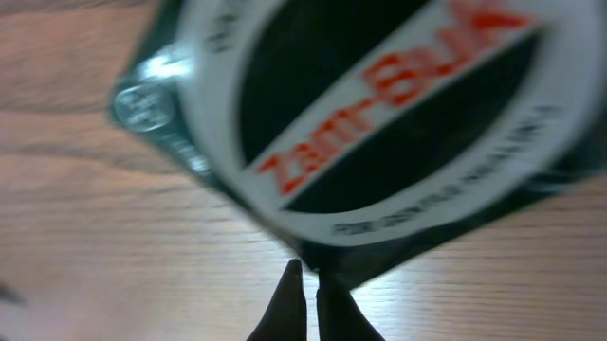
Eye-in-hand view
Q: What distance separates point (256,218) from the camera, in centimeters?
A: 9.6 cm
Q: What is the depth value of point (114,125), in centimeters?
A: 8.6 cm
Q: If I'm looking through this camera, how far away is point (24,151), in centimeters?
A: 9.7 cm
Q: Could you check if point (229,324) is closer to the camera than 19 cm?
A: yep
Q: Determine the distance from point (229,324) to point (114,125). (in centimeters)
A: 10.2 cm
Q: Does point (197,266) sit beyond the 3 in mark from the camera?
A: yep
